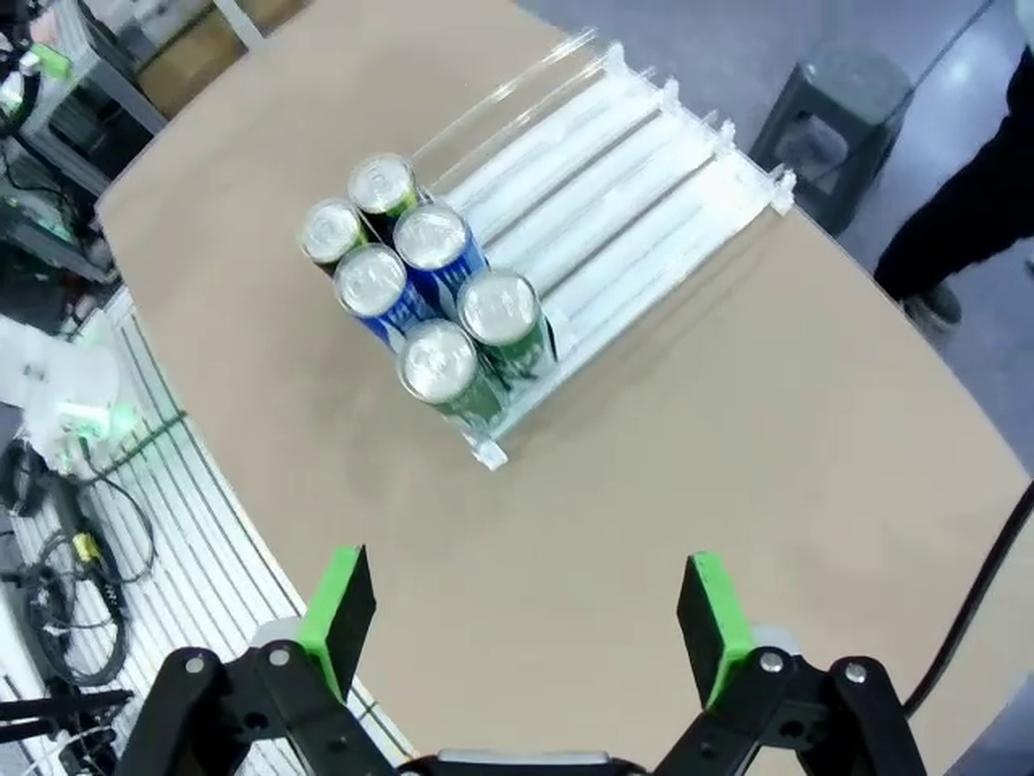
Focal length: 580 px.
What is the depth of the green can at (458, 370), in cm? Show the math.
Real size: about 4.6 cm
Edges: (425, 403), (477, 352)
Size in pixels = sqrt((477 - 425)^2 + (403 - 352)^2) = 73 px
Depth = focal length * real size / size in pixels = 580 * 4.6 / 73 = 36.5 cm
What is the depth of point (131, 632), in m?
0.67
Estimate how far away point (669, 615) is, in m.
0.45
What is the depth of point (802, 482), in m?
0.45
